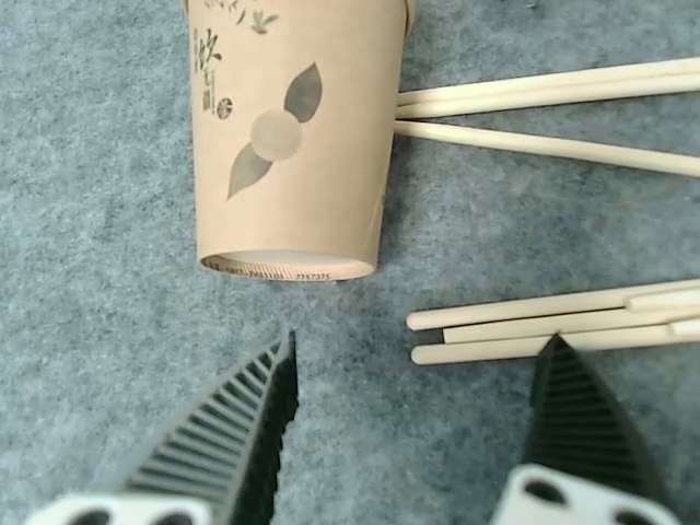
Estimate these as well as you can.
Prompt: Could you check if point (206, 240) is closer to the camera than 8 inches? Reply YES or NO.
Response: YES.

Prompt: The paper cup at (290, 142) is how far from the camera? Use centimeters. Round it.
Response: Approximately 12 centimeters.

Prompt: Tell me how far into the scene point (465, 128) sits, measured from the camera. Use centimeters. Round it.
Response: Approximately 15 centimeters.

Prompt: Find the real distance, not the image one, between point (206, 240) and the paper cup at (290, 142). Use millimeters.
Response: Approximately 32 millimeters.

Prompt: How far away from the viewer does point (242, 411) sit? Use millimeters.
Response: Approximately 95 millimeters.

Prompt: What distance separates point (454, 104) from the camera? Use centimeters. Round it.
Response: Approximately 15 centimeters.

